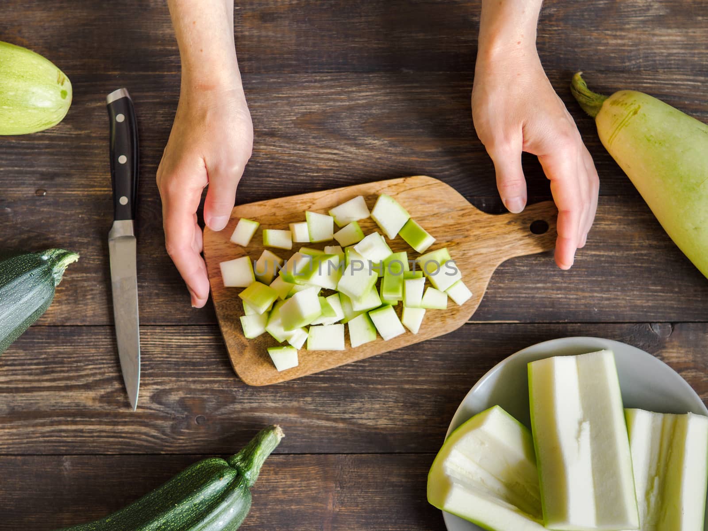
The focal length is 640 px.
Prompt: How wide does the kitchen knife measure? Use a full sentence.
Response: A gripper closing on the kitchen knife needs an opening of about 1.9 centimeters.

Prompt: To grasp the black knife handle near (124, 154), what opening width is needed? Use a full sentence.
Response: The span of the black knife handle near (124, 154) from edge to edge is 1.9 centimeters.

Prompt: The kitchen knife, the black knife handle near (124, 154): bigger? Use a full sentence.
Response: The bigger of the two, the kitchen knife or the black knife handle near (124, 154), is the kitchen knife.

